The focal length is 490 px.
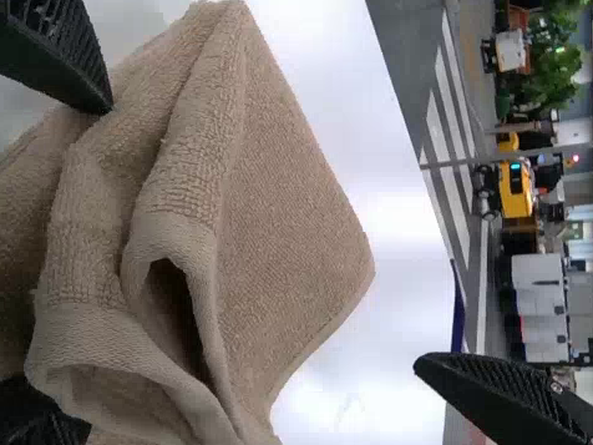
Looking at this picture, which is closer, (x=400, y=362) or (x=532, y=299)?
(x=400, y=362)

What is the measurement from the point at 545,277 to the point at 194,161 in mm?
8924

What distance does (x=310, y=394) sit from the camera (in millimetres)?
376

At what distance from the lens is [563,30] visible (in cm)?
1029.4

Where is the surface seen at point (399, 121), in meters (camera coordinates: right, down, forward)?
(0.132, -0.130, 0.627)

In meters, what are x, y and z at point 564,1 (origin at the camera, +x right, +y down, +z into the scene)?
(5.653, -4.650, 10.177)

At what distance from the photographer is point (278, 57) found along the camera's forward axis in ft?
1.22

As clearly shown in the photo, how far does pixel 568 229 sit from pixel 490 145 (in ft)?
7.29

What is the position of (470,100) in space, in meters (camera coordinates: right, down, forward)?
(2.509, -1.765, 7.029)

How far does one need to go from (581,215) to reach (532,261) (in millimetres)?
1505

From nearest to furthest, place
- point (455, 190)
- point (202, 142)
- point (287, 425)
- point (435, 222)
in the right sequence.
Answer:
1. point (202, 142)
2. point (287, 425)
3. point (435, 222)
4. point (455, 190)

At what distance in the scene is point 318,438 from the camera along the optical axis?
1.262 feet

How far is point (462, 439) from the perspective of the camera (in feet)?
16.76

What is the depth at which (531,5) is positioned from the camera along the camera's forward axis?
10381 millimetres

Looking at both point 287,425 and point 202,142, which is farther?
point 287,425

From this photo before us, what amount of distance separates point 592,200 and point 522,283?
6.684 feet

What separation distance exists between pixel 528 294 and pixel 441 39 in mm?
4761

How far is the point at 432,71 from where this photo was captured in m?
5.08

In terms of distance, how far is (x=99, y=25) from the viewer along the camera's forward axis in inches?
8.92

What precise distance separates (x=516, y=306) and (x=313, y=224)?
29.954ft

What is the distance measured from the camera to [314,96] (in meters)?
0.42

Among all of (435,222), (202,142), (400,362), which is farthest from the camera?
(435,222)

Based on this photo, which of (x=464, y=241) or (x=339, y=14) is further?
(x=464, y=241)
